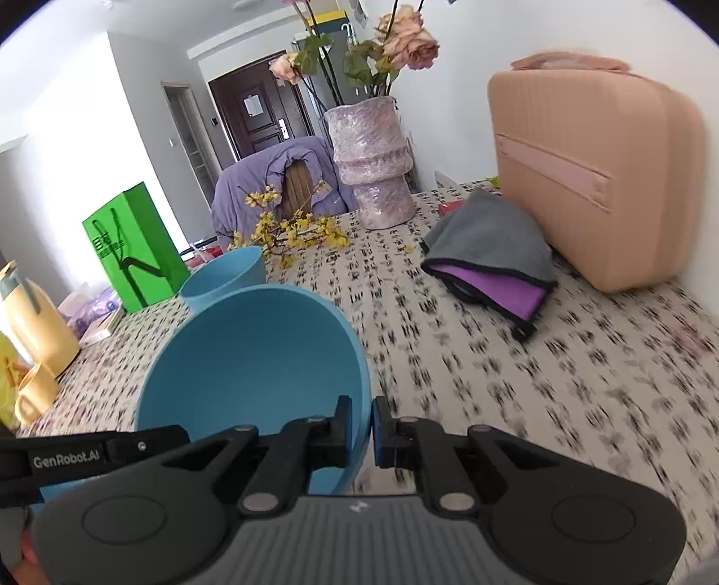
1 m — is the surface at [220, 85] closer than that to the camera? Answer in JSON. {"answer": false}
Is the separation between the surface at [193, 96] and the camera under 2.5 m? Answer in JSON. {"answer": false}
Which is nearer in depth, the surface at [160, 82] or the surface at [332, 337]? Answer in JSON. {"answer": "surface at [332, 337]"}
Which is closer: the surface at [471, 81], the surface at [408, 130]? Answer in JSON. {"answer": "surface at [471, 81]"}
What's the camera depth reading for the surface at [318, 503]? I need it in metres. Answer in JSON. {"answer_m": 0.06}
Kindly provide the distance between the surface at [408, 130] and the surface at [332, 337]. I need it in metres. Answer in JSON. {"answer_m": 2.08}
